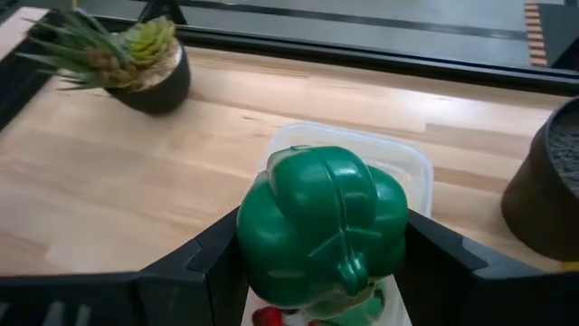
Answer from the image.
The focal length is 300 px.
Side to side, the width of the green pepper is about 4.4 centimeters.
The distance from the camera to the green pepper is 6.7 centimeters.
